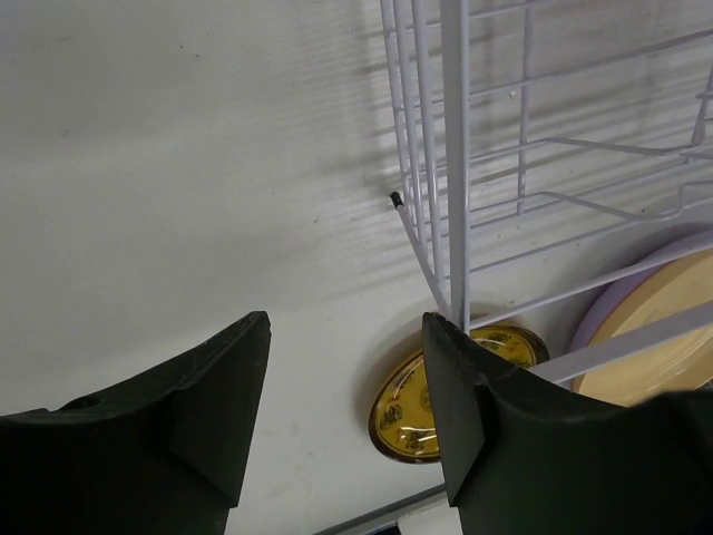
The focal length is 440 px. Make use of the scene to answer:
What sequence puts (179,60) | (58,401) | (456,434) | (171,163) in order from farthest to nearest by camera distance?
(58,401), (171,163), (179,60), (456,434)

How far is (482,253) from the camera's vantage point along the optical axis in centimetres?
28.1

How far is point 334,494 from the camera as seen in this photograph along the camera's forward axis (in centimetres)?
39.0

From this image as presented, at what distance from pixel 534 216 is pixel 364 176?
119mm

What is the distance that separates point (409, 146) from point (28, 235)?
0.18 metres

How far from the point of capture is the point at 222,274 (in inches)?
9.29

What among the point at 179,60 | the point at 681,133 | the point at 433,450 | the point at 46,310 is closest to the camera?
the point at 179,60

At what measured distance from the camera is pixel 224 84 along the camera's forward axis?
18.5cm

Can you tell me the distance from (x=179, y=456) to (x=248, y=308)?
178 millimetres

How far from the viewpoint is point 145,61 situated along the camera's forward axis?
0.566 feet

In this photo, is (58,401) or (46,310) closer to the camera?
(46,310)

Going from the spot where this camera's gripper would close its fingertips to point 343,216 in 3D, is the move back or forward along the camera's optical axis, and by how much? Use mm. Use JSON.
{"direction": "forward", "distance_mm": 88}

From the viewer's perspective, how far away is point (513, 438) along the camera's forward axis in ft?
0.20

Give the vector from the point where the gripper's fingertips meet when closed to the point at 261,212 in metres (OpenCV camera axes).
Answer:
(-0.044, -0.048, 0.073)

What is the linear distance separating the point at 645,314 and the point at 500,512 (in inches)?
12.99

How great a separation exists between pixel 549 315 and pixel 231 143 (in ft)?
0.86

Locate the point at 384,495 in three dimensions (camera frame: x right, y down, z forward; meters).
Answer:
(0.024, 0.213, 0.417)

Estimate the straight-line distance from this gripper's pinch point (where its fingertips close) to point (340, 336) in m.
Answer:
0.14

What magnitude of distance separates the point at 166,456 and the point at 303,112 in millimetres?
166

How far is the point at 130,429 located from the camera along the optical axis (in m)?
0.06

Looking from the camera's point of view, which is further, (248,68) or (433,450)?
(433,450)

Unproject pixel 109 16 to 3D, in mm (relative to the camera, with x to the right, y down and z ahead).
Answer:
(-94, -97, 162)

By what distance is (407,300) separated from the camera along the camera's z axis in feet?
0.94

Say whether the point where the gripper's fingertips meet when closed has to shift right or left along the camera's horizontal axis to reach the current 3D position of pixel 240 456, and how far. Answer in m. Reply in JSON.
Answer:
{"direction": "left", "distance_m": 0.026}

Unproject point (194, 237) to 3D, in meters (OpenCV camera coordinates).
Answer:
(-0.084, -0.018, 0.220)

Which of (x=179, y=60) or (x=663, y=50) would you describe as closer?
(x=179, y=60)

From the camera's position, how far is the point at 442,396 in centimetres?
11.0
